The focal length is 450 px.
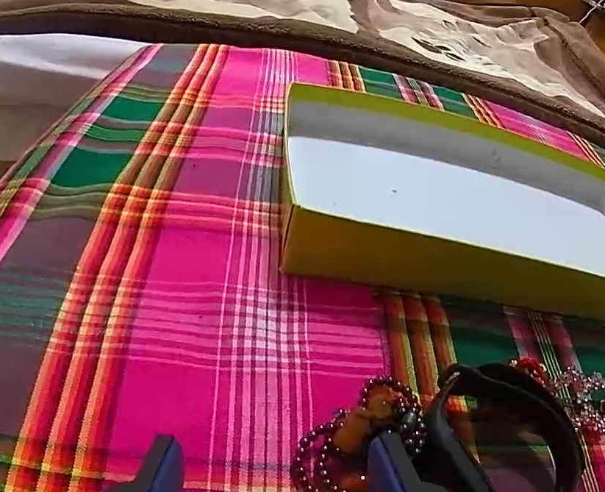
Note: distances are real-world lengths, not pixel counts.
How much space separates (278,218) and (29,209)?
12.4 centimetres

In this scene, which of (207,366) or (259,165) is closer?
(207,366)

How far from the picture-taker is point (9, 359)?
0.13 metres

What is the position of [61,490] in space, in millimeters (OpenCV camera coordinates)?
(-71, 69, 104)

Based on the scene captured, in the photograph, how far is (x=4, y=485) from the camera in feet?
0.33

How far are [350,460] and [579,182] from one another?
12.40 inches

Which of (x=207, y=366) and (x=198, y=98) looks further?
(x=198, y=98)

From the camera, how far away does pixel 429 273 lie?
0.617ft

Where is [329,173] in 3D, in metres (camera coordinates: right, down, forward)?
(0.016, -0.042, 0.258)

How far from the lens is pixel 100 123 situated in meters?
0.26

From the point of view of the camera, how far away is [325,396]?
0.15 m

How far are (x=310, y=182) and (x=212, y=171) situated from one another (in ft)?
0.18

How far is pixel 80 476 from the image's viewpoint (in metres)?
0.11

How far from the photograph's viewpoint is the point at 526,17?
157.3 centimetres

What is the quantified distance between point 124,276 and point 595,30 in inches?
89.14

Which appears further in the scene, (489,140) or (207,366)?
(489,140)

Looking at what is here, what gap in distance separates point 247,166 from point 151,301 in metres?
0.11

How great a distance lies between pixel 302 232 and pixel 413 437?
8.7 cm

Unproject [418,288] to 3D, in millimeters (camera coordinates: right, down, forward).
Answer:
(51, 18, 195)

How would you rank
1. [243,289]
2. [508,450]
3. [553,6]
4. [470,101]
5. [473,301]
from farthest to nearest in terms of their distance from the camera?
[553,6] → [470,101] → [473,301] → [243,289] → [508,450]

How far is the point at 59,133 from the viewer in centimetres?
24.5

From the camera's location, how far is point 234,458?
0.13 meters

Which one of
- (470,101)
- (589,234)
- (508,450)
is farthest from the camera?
(470,101)
